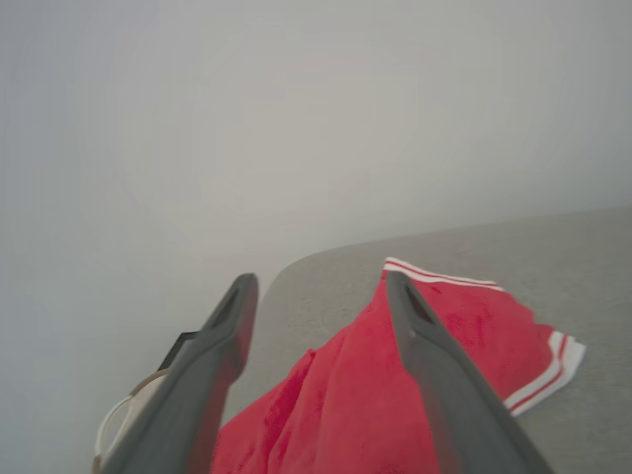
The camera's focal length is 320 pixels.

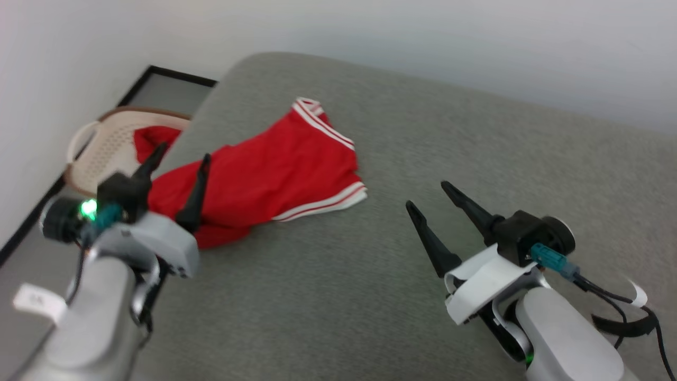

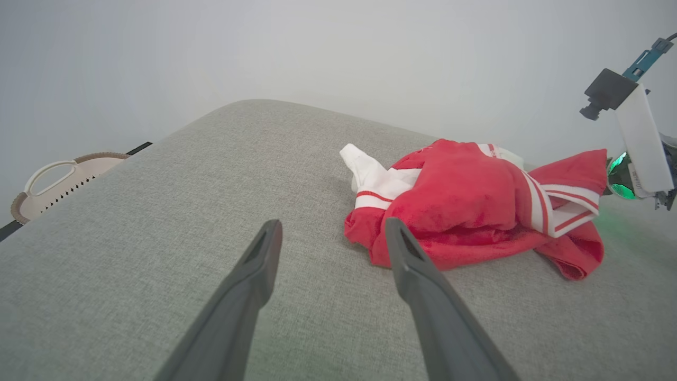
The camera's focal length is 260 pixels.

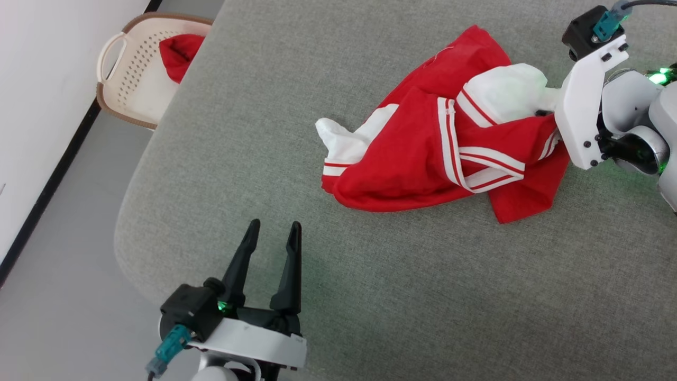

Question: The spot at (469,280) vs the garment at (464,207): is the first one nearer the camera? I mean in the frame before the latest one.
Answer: no

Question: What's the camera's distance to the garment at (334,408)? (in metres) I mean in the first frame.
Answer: 0.207 m from the camera.

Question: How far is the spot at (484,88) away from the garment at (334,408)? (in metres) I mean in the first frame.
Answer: My estimate is 0.528 m.

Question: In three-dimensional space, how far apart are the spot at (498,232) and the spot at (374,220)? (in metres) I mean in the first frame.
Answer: My estimate is 0.255 m.

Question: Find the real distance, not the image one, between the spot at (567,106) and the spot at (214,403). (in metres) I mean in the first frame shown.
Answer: Estimated: 0.651 m.

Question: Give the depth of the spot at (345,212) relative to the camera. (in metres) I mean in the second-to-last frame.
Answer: 0.240 m, roughly.

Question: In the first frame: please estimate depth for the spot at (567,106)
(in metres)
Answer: 0.490 m or so.

